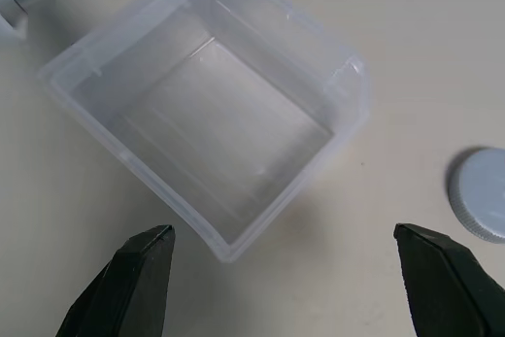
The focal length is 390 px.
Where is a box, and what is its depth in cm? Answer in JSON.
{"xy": [209, 130], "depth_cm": 19.4}
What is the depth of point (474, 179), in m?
0.187
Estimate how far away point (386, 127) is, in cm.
20.1
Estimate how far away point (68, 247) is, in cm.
17.6
